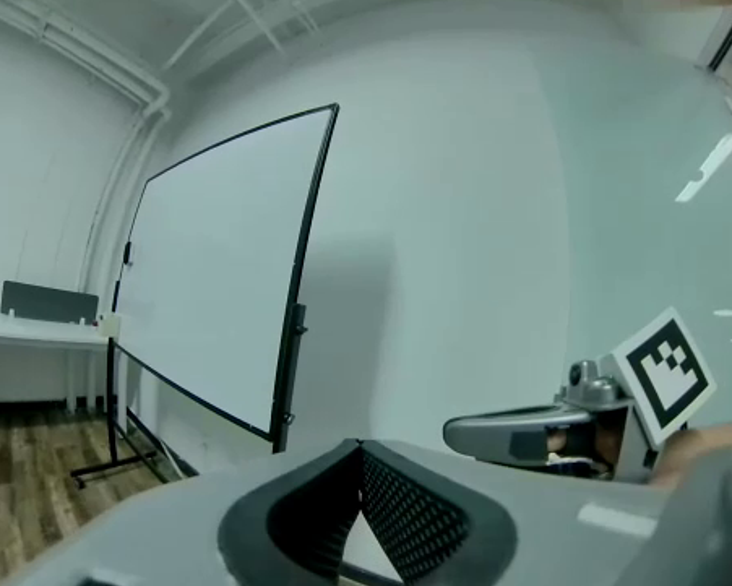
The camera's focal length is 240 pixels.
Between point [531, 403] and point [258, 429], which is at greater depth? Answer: Point [531, 403].
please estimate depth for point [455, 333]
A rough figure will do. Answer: About 753 millimetres.
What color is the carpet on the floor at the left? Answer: It isn't carpet; it's brown wood-look flooring.
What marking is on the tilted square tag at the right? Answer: It has a black square border around a blocky black-and-white pattern.
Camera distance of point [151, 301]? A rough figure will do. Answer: About 765 millimetres.
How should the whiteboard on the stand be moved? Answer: Hold it by its frame or stand and move it slowly so it doesn't tip over.
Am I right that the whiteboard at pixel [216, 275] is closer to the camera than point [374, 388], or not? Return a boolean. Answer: True
